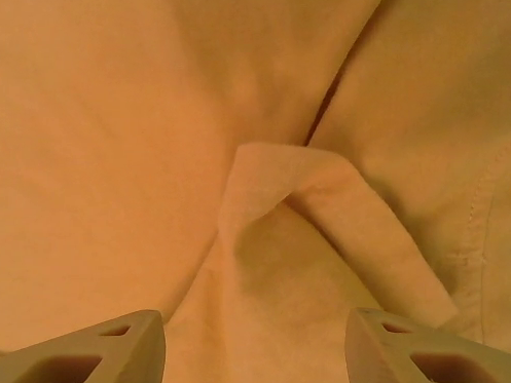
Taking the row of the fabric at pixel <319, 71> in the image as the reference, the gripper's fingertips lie below it.
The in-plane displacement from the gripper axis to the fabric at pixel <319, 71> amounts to 2.3 cm to the right and 4.3 cm up.
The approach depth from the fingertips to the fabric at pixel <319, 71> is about 8.1 cm.
